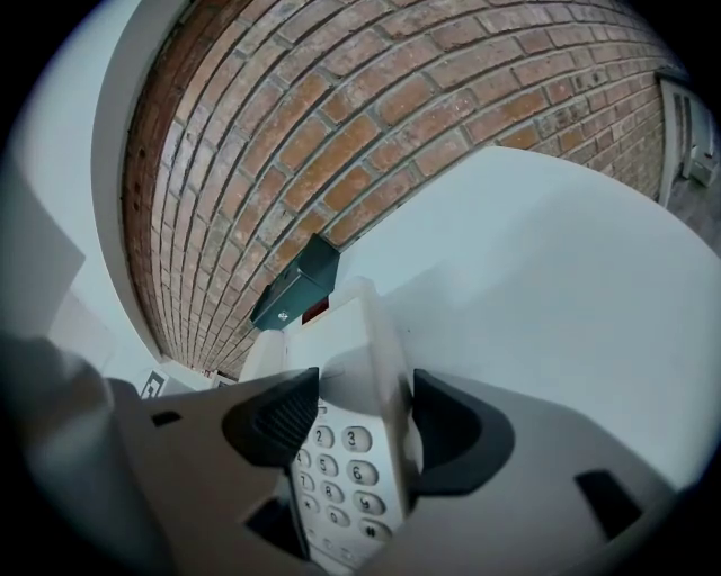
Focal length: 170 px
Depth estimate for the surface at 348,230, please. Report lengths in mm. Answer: 368 millimeters
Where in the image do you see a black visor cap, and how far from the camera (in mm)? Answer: Not visible
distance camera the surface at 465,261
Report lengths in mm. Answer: 168 millimeters
